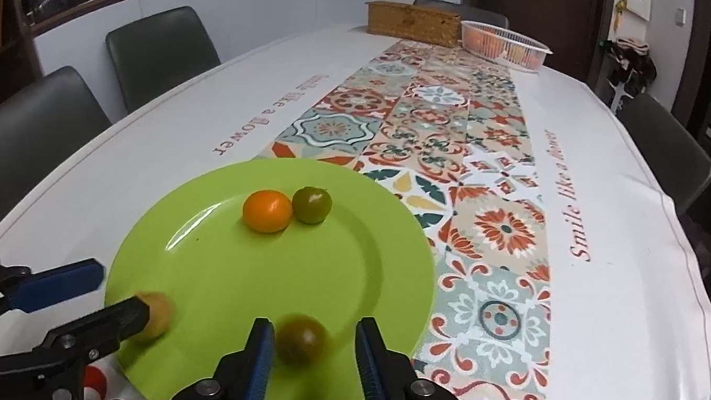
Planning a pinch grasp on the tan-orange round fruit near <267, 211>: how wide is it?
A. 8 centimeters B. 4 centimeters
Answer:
B.
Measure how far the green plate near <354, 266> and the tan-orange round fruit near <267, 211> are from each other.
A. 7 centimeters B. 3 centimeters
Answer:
A.
